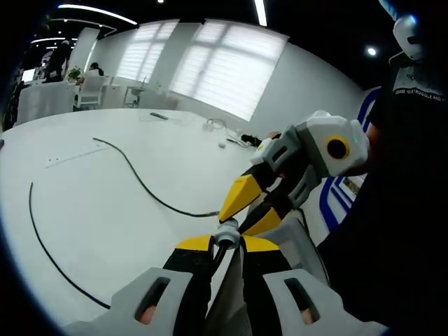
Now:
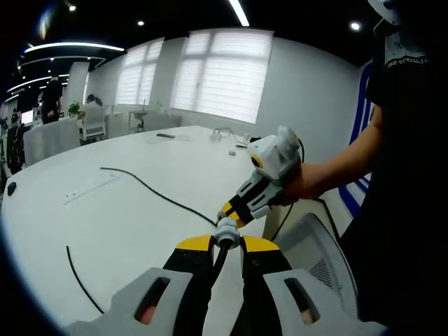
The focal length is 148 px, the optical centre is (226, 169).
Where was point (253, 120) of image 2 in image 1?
[248, 118]
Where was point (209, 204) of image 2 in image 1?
[192, 192]
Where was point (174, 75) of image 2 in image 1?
[180, 58]
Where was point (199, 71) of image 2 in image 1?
[206, 60]
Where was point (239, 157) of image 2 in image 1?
[229, 151]
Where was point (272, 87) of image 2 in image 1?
[274, 90]
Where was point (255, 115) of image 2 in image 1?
[251, 114]
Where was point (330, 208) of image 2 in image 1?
[307, 219]
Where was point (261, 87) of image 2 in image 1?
[263, 87]
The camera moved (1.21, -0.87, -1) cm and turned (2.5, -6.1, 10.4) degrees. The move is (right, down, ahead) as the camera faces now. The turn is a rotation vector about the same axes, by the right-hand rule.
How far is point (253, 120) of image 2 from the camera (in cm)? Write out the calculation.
Same point in image 1: (248, 118)
Lens distortion: small
Without the rotation = (248, 118) rotated by (-2.5, 6.1, -10.4) degrees = (255, 120)
Disparity in x = 255 - 253 = 2 px, too small to triangulate
Depth by eye: about 233.5 cm
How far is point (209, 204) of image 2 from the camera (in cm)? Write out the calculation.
Same point in image 1: (192, 192)
Lens distortion: small
Without the rotation = (192, 192) rotated by (-2.5, 6.1, -10.4) degrees = (213, 203)
Disparity in x = 213 - 209 = 4 px, too small to triangulate
Depth by eye: about 48.8 cm
